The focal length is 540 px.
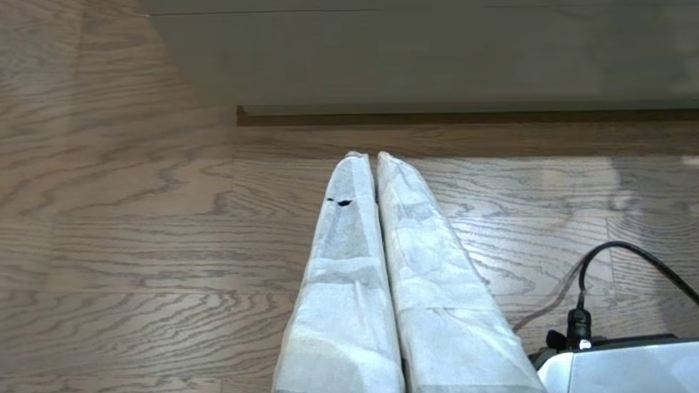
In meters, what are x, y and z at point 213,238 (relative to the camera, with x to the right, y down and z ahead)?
(-0.226, 0.070, 0.898)

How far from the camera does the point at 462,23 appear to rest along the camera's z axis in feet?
2.12

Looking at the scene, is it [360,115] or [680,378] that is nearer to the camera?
[680,378]

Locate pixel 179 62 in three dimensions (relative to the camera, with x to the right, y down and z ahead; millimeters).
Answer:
(-227, -178, 717)

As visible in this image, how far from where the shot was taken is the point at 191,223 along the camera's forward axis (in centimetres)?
90.5

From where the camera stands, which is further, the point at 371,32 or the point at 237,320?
the point at 237,320

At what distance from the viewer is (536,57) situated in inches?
28.71

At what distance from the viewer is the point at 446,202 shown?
3.005 feet

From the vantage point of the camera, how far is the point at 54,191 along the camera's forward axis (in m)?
0.92

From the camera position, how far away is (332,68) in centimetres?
75.3

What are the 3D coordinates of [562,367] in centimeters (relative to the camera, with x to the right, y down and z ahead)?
(23.4, 18.8, 60.4)

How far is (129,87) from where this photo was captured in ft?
3.19

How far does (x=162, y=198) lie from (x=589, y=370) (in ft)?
2.25

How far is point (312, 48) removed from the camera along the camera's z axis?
695 mm

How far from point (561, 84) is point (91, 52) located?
81.9 centimetres

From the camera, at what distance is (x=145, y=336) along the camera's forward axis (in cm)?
85.5

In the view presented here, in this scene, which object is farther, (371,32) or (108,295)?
(108,295)

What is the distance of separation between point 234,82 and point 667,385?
660 mm

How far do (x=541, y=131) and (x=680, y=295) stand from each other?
339 mm

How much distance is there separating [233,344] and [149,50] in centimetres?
55.5

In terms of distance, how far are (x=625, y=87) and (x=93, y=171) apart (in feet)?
2.85
